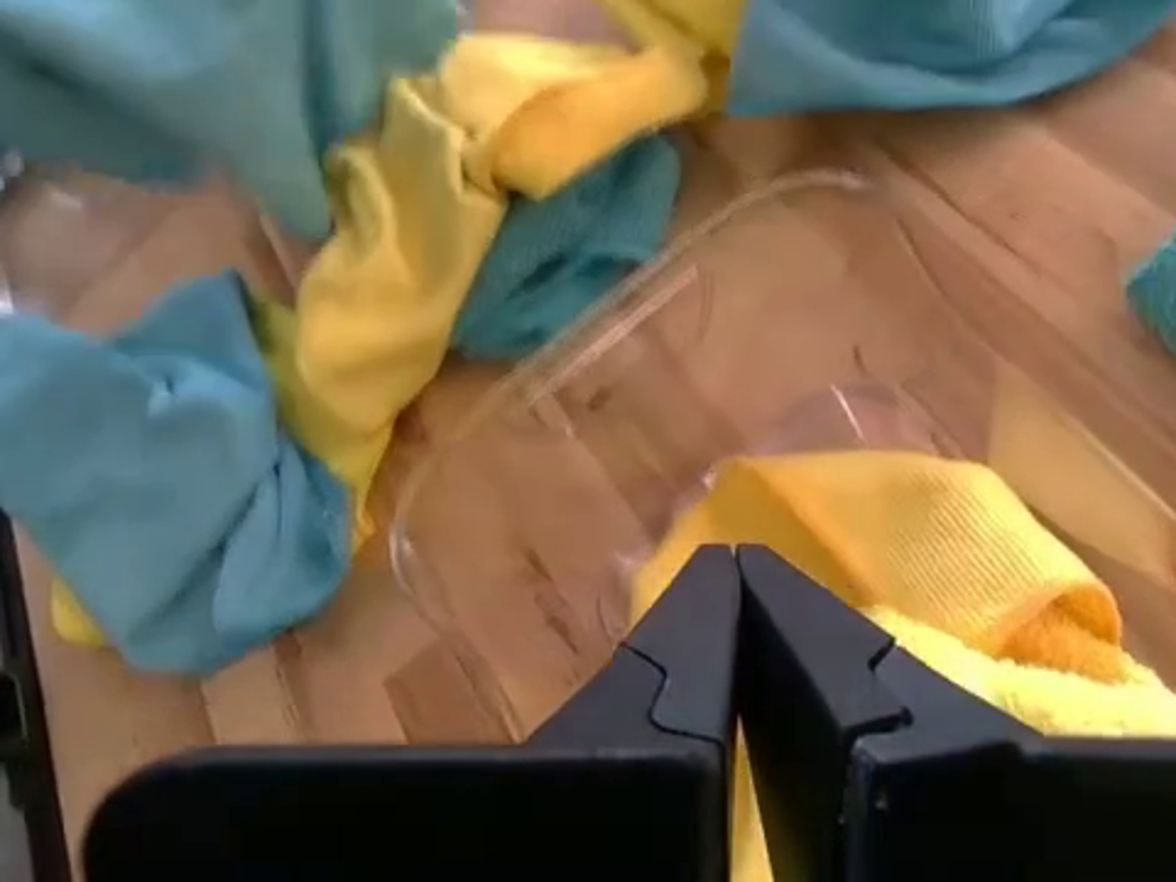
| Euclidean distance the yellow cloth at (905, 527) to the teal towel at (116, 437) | 36.2 centimeters. |
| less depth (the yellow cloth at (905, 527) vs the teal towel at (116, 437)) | The yellow cloth. |
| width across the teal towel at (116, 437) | 12.6 centimeters. |
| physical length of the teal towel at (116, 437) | 17.9 centimeters. |
